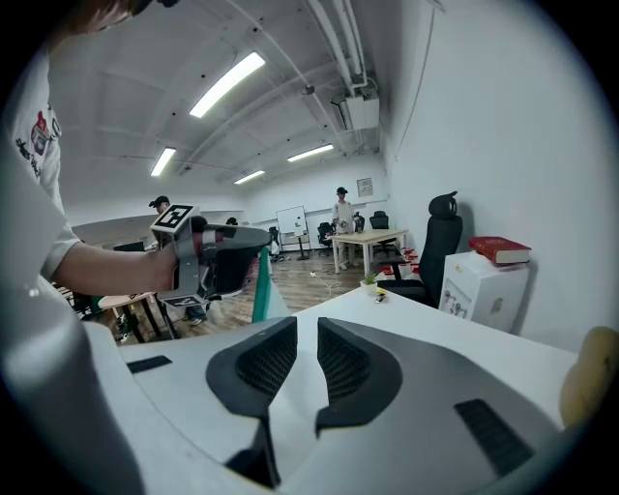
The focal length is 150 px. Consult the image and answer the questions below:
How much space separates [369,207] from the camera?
14.782 feet

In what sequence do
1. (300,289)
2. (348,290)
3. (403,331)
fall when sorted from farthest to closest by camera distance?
(300,289)
(348,290)
(403,331)

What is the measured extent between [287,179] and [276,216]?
5.052ft

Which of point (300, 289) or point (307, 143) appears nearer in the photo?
point (300, 289)

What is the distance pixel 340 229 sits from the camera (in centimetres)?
309.7

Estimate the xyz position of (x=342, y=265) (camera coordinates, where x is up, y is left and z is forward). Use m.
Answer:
(-0.406, -0.808, 3.182)

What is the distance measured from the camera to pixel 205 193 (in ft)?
15.123

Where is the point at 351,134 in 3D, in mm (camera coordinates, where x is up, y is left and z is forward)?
(2951, -1177, 3178)

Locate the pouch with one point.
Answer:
[261,287]

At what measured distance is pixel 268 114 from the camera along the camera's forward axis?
241.4 cm

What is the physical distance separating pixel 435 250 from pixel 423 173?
1.079 meters

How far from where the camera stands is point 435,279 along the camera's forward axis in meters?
0.777

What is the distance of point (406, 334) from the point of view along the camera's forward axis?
31.2cm

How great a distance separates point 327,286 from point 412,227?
1738 mm

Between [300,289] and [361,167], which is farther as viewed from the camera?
[361,167]

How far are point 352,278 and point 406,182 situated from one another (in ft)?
6.346

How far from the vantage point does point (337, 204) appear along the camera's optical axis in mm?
3090

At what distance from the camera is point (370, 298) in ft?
1.733
